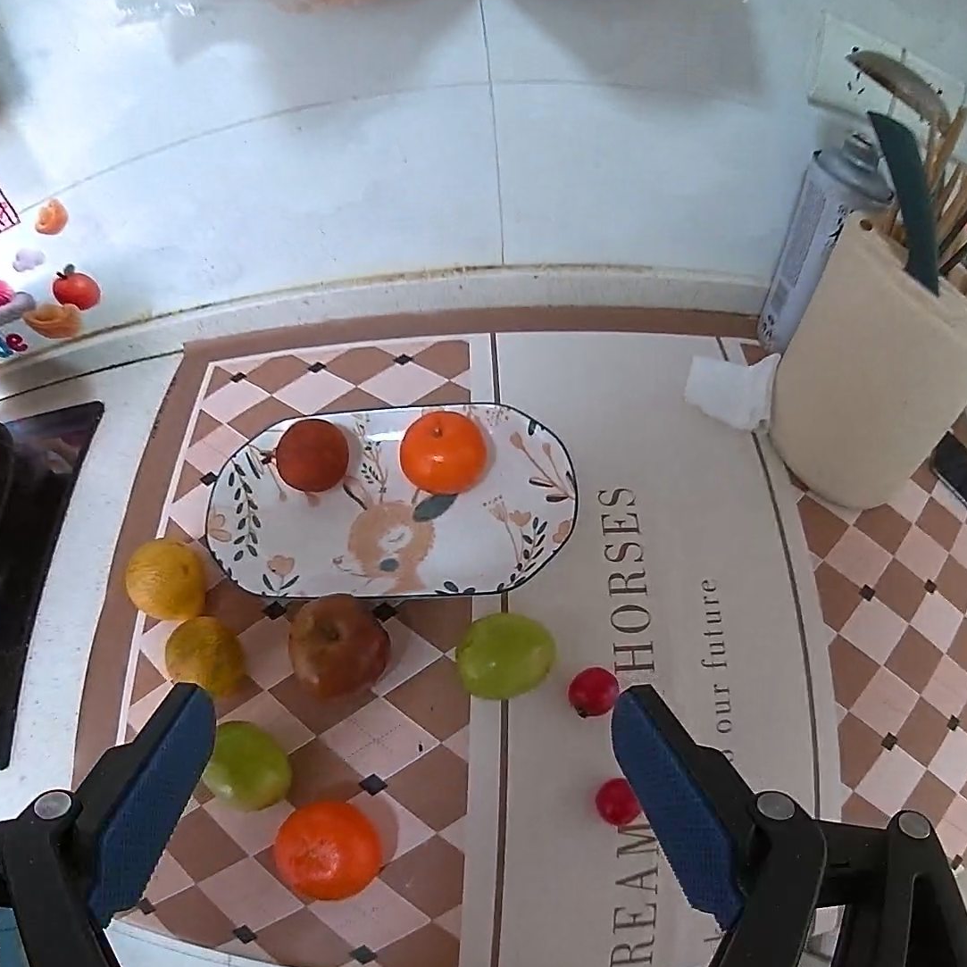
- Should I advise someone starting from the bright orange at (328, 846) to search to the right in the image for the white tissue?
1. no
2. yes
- 2. yes
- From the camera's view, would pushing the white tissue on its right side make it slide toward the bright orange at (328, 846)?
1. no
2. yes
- 2. yes
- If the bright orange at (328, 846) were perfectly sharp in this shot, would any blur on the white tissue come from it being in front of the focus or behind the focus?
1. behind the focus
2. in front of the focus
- 1. behind the focus
